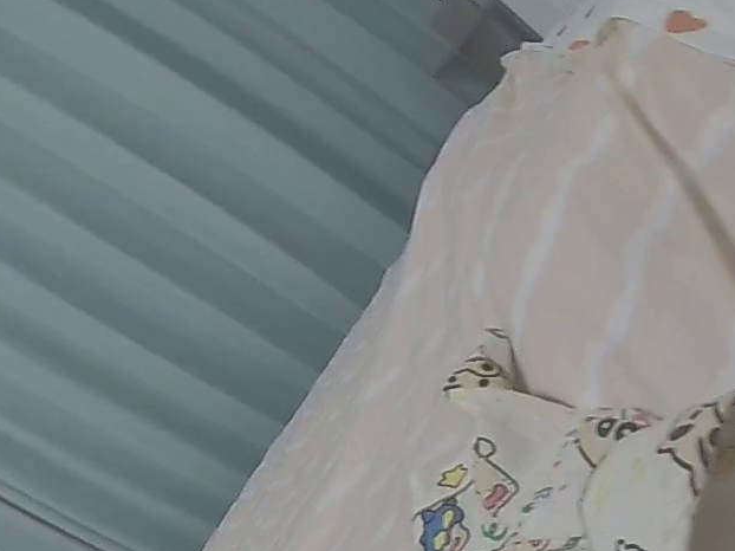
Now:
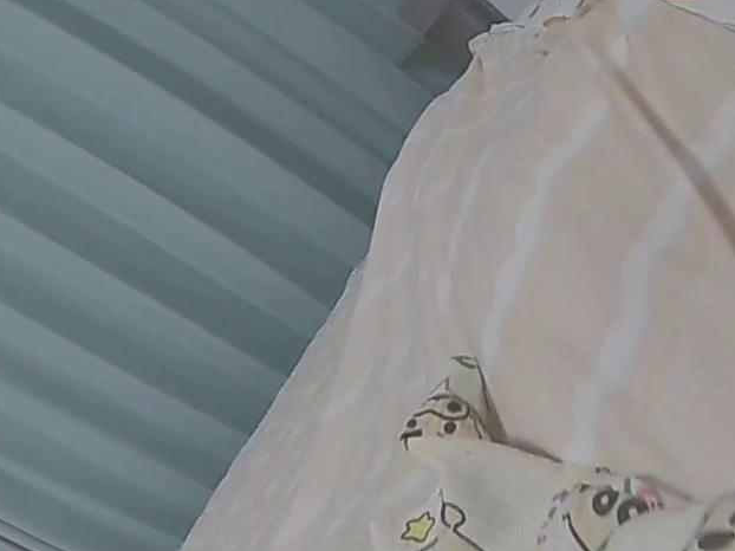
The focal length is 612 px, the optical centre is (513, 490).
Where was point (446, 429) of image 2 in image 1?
[480, 383]
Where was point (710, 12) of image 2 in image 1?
[701, 44]
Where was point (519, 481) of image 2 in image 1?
[539, 423]
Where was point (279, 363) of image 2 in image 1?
[311, 356]
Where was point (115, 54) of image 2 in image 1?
[163, 60]
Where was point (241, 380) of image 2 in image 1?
[274, 370]
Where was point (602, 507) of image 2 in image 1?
[603, 431]
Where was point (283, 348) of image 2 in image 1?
[315, 342]
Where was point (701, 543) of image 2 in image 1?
[670, 437]
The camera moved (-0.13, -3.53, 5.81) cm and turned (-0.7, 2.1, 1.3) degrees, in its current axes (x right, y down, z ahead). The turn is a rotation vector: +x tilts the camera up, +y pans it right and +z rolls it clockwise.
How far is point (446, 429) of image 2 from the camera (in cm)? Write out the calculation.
Match in image 1: (480, 383)
Lens distortion: small
Without the rotation = (480, 383) rotated by (0.7, -2.1, -1.3) degrees = (455, 376)
Parallax in y = 376 - 429 = -53 px
Pixels from centre = 376 - 490 = -114 px
Depth = (focal length * move down - pixels from centre * move ahead) / parallax = (612 * (-3.53) - (-114) * 5.81) / (-53) = (-2160.36 - (-662.34)) / (-53) = -1498.02 / (-53) = 28.3 cm
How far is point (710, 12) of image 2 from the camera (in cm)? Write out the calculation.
Match in image 1: (701, 44)
Lens distortion: too large to triangulate
Depth by eye: about 21.1 cm
